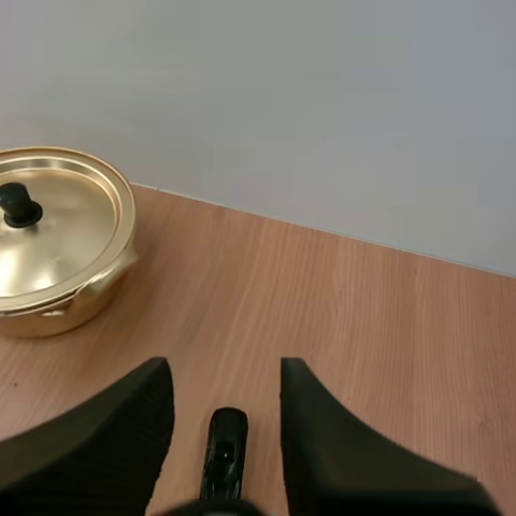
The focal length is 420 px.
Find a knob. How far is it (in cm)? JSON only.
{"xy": [24, 212], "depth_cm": 30.3}
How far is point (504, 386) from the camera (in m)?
0.355
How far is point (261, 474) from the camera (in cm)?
29.4
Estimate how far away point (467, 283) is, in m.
0.421
